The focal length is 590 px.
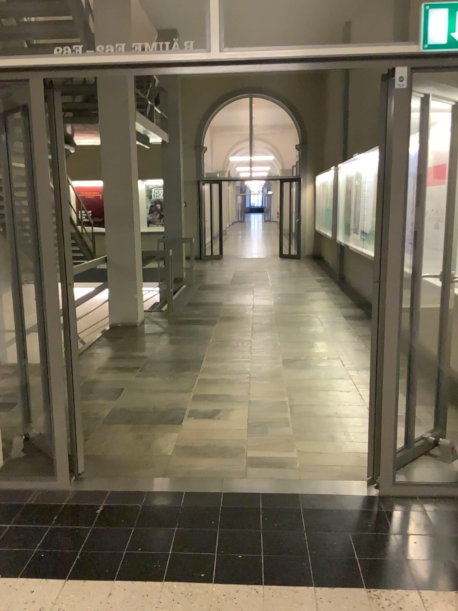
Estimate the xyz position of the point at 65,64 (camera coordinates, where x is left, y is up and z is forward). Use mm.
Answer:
(779, 1147, 2775)

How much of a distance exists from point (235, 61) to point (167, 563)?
2.26 meters

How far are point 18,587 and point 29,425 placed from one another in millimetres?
1598

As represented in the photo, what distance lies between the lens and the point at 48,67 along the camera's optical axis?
278 centimetres

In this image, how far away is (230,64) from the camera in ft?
8.98

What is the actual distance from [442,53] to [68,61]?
1.72m

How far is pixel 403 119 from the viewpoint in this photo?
277cm

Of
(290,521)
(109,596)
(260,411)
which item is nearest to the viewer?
(109,596)

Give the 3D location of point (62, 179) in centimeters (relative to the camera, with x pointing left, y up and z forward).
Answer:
(87, 65, 304)

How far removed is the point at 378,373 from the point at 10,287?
2.25 metres

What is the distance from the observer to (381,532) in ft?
8.83

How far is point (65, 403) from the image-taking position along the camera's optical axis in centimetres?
309

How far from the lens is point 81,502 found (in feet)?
9.83

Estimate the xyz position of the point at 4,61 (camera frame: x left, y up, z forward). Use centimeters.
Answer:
(107, 116, 277)

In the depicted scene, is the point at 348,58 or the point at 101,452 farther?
the point at 101,452

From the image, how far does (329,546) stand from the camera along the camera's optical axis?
2584 mm

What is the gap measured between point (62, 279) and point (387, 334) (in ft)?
5.58

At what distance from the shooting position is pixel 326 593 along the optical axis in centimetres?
226

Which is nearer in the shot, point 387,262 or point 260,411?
point 387,262

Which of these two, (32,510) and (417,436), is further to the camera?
(417,436)

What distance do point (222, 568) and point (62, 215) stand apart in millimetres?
1891

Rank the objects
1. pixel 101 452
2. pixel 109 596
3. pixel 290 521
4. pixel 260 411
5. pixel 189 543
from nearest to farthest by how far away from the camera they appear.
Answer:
1. pixel 109 596
2. pixel 189 543
3. pixel 290 521
4. pixel 101 452
5. pixel 260 411

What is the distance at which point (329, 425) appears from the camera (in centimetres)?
401
